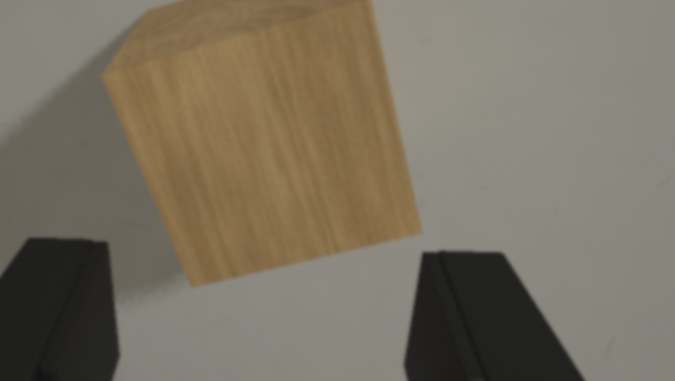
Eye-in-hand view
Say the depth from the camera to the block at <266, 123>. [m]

approximately 0.100m

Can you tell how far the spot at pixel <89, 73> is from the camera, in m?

approximately 0.135m

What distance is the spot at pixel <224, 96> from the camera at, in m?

approximately 0.097m

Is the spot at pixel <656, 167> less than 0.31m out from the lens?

yep

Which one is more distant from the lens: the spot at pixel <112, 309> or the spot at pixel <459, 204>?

the spot at pixel <459, 204>

